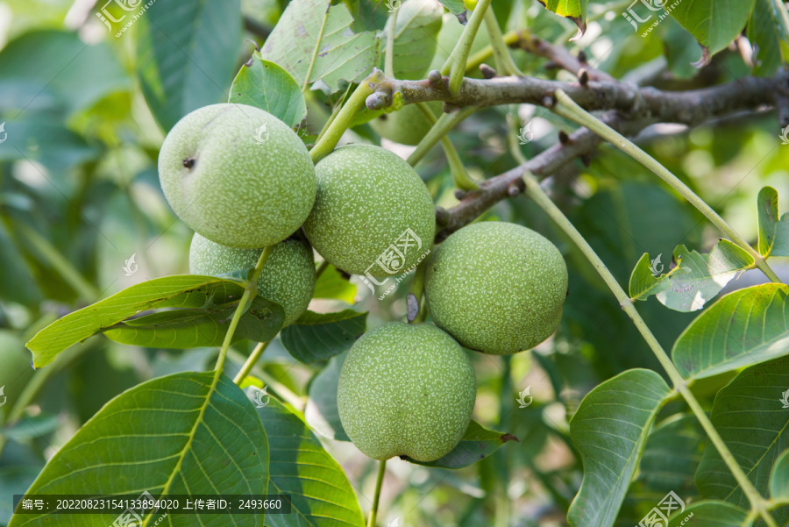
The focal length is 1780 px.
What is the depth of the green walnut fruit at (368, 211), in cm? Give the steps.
Edge pixels: (372, 144), (373, 276)
Actual span ≈ 3.7 cm
Span in pixels = √((373 − 372)² + (276 − 144)²) = 132 px
Depth = focal length × actual span ÷ span in pixels = 1780 × 3.7 ÷ 132 = 49.9 cm
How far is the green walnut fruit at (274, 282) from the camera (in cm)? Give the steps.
Edge pixels: (189, 271), (315, 271)
Actual span ≈ 3.5 cm
Span in pixels = 315 − 189 = 126 px
Depth = focal length × actual span ÷ span in pixels = 1780 × 3.5 ÷ 126 = 49.4 cm
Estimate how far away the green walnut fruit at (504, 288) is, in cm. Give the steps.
Edge pixels: (425, 287), (567, 287)
Actual span ≈ 4.1 cm
Span in pixels = 567 − 425 = 142 px
Depth = focal length × actual span ÷ span in pixels = 1780 × 4.1 ÷ 142 = 51.4 cm
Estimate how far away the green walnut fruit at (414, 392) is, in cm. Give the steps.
Edge pixels: (421, 323), (421, 461)
Actual span ≈ 3.9 cm
Span in pixels = 461 − 323 = 138 px
Depth = focal length × actual span ÷ span in pixels = 1780 × 3.9 ÷ 138 = 50.3 cm
